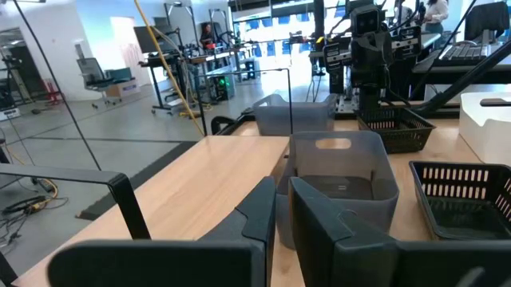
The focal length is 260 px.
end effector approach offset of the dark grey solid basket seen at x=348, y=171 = 0.307 m
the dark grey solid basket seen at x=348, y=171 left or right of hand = right
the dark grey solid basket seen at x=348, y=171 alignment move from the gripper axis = right 0.145 m, then down 0.138 m
